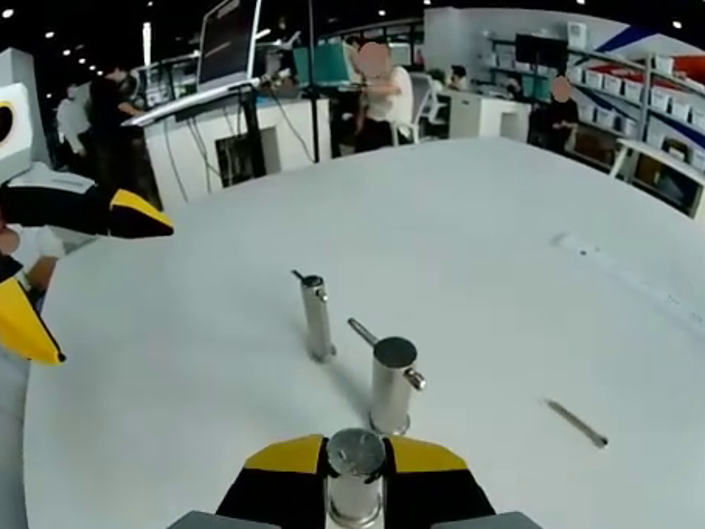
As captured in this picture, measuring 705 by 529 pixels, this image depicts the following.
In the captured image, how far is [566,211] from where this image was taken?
0.44 meters

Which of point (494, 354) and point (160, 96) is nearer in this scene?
point (494, 354)

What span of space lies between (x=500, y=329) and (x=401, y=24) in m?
6.04

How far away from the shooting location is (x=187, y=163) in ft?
5.69

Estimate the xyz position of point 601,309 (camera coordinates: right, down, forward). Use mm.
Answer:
(241, 37, 249)

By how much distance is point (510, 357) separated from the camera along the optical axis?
0.696 feet

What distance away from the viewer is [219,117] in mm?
1708

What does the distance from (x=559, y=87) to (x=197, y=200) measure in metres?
4.19

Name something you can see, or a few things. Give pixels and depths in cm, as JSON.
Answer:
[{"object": "pin", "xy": [354, 480], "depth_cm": 9.1}]

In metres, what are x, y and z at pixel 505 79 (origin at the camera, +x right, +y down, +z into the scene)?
(2.411, -2.951, 4.199)

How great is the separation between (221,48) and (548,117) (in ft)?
12.74

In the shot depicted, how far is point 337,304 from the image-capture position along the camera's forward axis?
26.9 cm

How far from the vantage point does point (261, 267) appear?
320 millimetres

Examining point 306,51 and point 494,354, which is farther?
point 306,51

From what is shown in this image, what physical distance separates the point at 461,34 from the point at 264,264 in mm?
5863

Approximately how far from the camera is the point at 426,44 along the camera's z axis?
4.67 metres

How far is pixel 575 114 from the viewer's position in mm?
3074

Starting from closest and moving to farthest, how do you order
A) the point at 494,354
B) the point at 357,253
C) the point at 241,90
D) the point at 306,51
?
the point at 494,354, the point at 357,253, the point at 241,90, the point at 306,51
